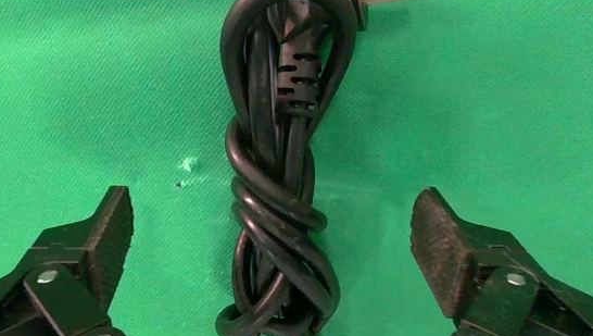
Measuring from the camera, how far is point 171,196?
18.5 centimetres

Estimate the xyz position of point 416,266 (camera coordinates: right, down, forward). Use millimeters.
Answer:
(47, 39, 193)

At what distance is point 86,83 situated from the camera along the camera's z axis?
0.571ft

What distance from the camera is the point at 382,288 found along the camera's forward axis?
19.6 centimetres

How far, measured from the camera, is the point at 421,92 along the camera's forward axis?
176mm

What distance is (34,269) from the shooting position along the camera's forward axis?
0.106 m

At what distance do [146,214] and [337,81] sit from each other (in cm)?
9.5

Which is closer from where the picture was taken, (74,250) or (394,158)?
(74,250)

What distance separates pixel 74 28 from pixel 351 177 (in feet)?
0.387

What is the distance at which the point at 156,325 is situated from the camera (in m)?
0.200

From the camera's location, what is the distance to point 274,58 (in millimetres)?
142

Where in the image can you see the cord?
[277,187]

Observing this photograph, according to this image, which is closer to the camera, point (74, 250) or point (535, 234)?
point (74, 250)

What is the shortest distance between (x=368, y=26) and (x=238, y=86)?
0.059 meters

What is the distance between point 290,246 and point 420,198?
0.046m

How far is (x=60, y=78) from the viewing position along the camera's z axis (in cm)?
17.3

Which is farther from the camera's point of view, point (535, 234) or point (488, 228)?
point (535, 234)

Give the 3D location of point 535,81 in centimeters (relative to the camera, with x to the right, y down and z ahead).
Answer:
(8.3, -3.0, 17.5)
